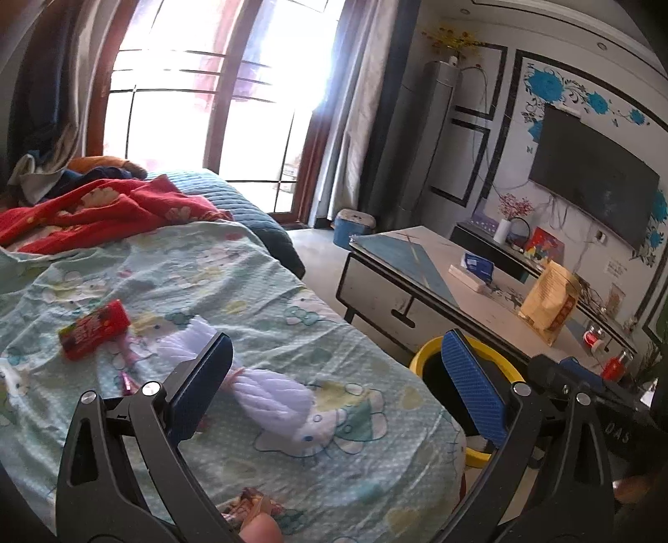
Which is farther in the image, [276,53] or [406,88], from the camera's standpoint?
[406,88]

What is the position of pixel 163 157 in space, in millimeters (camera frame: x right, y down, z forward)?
(-1044, -666, 1216)

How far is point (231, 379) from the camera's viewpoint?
189 millimetres

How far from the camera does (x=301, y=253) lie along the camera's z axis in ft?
5.78

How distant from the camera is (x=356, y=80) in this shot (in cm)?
156.6

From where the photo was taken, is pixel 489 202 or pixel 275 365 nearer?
pixel 275 365

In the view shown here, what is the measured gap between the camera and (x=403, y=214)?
2249 mm

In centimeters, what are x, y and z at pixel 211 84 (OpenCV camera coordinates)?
(-75.0, -111.6, 115.2)

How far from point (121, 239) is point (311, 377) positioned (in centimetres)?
40.0

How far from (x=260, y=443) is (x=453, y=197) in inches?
98.63

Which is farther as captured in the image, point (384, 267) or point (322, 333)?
point (384, 267)

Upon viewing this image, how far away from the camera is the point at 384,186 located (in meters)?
2.21

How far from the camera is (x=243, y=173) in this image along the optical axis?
5.535 feet

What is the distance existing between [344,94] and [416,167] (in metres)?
0.88

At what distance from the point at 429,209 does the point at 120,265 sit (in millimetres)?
2524

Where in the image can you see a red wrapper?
(94, 330)

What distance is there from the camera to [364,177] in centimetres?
197.8

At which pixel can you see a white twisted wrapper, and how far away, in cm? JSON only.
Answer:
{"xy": [272, 389], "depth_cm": 18.5}

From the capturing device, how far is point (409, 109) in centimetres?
192.4
